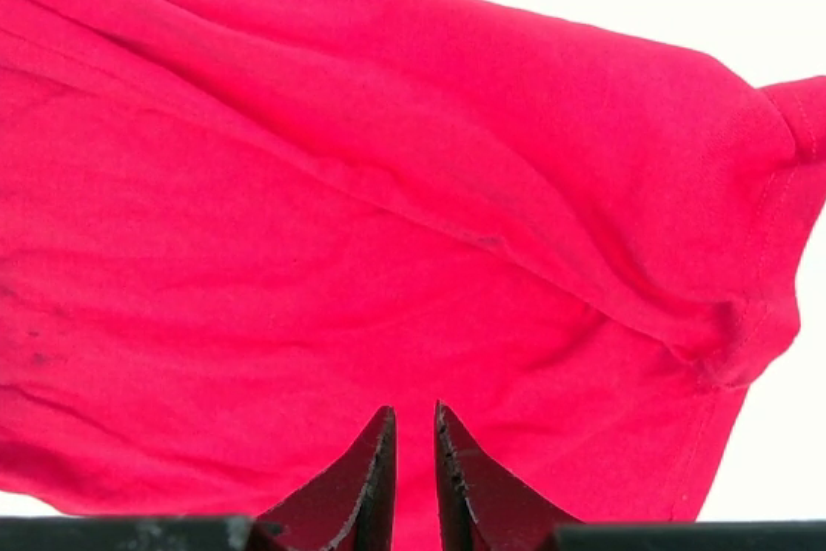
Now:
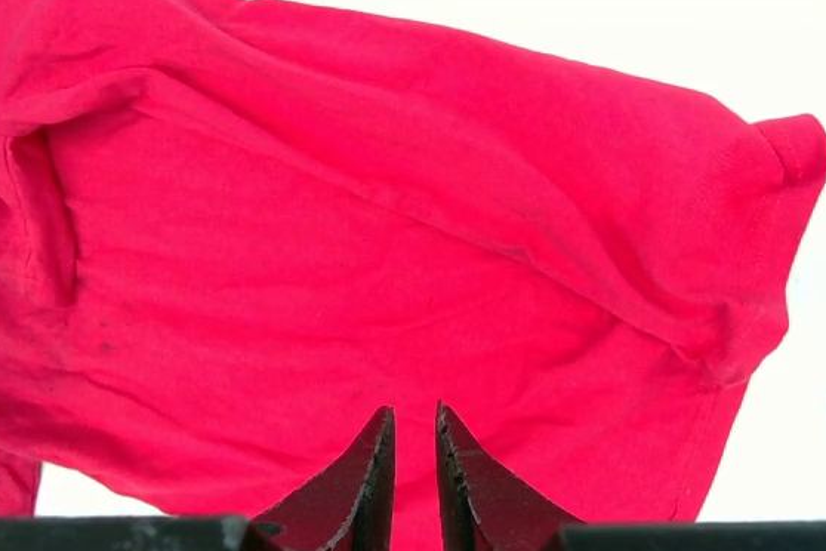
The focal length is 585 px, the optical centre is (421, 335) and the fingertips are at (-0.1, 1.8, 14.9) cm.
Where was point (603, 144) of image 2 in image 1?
[586, 117]
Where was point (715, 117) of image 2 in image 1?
[717, 82]
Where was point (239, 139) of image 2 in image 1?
[168, 118]
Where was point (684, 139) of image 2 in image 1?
[680, 110]
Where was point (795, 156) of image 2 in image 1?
[809, 126]
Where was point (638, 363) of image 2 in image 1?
[630, 364]
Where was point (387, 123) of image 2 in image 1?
[335, 95]
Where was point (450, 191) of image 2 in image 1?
[413, 174]
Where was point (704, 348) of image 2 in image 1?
[702, 348]
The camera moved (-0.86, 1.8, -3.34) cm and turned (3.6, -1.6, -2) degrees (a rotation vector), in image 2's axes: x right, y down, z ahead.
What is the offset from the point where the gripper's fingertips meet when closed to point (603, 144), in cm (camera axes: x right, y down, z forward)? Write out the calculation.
Match in image 1: (586, 117)
Lens distortion: small
Corrected for the turn = (586, 117) rotated by (-3.6, 1.6, 2) degrees = (607, 162)
Shift in y = 162 - 144 = 18 px
Pixels from centre = 162 - 335 = -173 px
Depth = (focal length * move down - pixels from centre * move ahead) / shift = (585 * 1.8 - (-173) * (-3.34)) / 18 = (1053 - 577.82) / 18 = 475.18 / 18 = 26.4 cm
Right of the camera = (x - centre x) * depth / focal length = (603 - 421) * 26.4 / 585 = 8.2 cm
Down from the camera = (y - centre y) * depth / focal length = (144 - 335) * 26.4 / 585 = -8.6 cm
Offset = (right, down, depth) - fingertips = (8.2, -8.6, 26.4) - (-0.1, 1.8, 14.9) = (8.3, -10.4, 11.5) cm
Would closing now pinch that exact spot? no
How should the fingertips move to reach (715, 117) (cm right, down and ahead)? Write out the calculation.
Match in image 1: (717, 82)
Lens distortion: small
Corrected for the turn = (717, 82) rotated by (-3.6, 1.6, 2) degrees = (738, 132)
Shift in x = 738 - 715 = 23 px
Pixels from centre = 738 - 421 = 317 px
Depth = (focal length * move right - pixels from centre * move ahead) / shift = (585 * (-0.86) - 317 * (-3.34)) / 23 = (-503.1 - (-1058.78)) / 23 = 555.68 / 23 = 24.2 cm
Right of the camera ~ 12.3 cm
Down from the camera ~ -9.1 cm
Offset = (right, down, depth) - fingertips = (12.3, -9.1, 24.2) - (-0.1, 1.8, 14.9) = (12.4, -10.9, 9.3) cm
Would closing now pinch that exact spot? no
